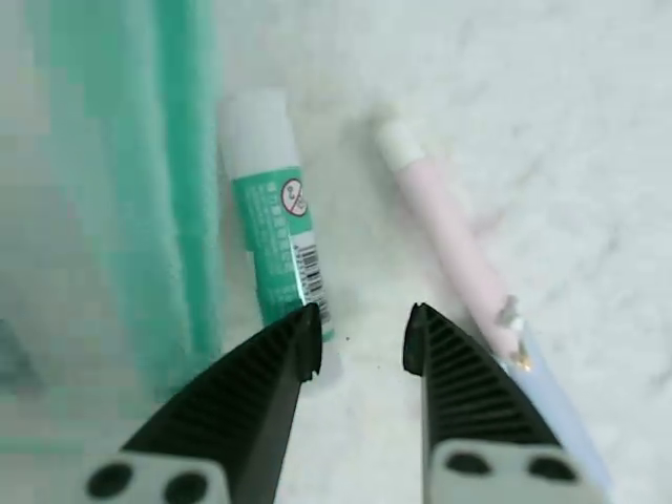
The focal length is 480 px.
* **sensor-to-spot at pixel x=143, y=359 distance:** 14.8 cm.
* **the pink pen located at x=448, y=239 camera distance:** 15.3 cm.
* **the spot at pixel x=192, y=117 depth (from camera):** 14.2 cm.
* **distance camera to the green glue stick located at x=274, y=246:** 13.9 cm.
* **the spot at pixel x=256, y=105 observed depth:** 14.2 cm.
